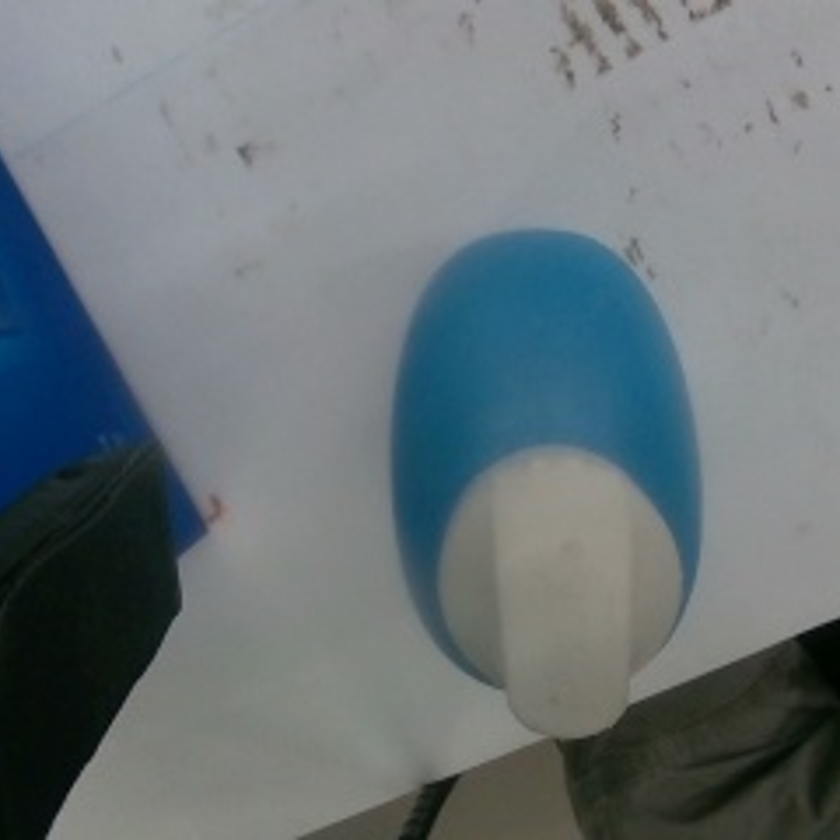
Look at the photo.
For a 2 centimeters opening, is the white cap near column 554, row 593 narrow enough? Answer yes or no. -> No.
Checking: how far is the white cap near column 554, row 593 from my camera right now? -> About 9.3 centimeters.
